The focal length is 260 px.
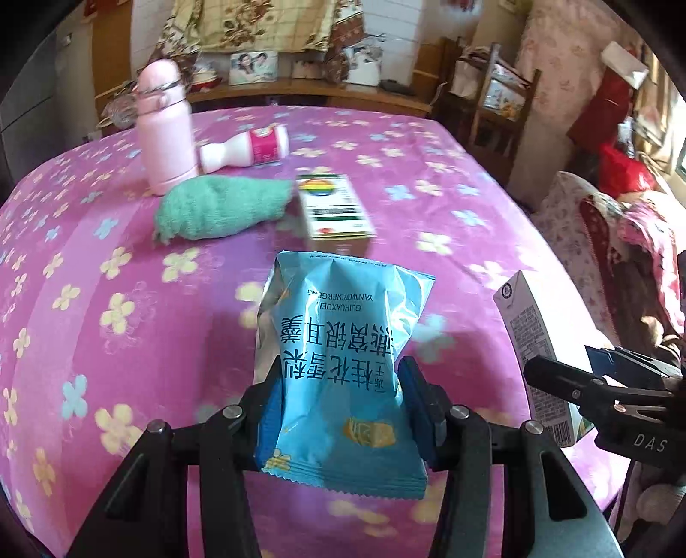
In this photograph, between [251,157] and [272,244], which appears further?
[251,157]

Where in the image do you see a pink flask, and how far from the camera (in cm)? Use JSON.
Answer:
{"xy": [165, 129], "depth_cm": 19.1}

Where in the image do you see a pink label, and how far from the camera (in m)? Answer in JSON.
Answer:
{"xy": [266, 145], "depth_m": 0.277}

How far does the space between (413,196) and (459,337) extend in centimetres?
19.5

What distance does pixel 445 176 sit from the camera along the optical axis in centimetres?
36.8

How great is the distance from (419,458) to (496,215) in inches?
13.94

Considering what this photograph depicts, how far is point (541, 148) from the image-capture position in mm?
1061

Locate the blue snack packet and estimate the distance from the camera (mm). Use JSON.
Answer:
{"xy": [343, 352], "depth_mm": 104}

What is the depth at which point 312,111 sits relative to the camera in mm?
510

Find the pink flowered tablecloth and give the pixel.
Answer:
(107, 266)

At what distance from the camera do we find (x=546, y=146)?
3.404ft

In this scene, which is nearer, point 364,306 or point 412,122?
point 364,306

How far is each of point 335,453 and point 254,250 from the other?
0.176m

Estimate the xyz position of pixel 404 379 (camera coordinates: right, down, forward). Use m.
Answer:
(0.026, 0.035, 0.104)

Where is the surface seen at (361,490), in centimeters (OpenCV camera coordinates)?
(0.7, 7.3, 7.8)

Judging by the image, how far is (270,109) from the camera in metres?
0.504

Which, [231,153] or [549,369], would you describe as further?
[231,153]

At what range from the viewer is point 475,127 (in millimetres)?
1013

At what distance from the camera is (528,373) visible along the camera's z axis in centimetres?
12.1

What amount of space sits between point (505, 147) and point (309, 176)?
1530mm

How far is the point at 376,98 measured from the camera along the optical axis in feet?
3.459

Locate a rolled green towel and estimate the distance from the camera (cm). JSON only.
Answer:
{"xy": [221, 208], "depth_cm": 19.2}
